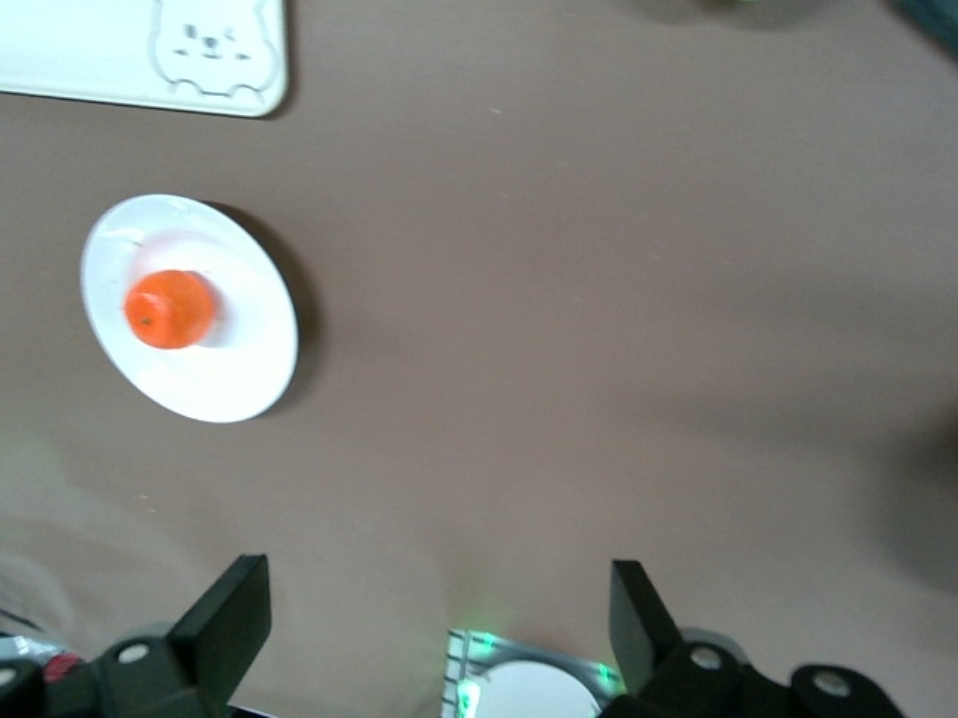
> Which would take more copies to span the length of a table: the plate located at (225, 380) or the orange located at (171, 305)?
The orange
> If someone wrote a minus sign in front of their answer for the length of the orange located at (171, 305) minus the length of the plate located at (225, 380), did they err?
No
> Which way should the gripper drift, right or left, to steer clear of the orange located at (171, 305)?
Right
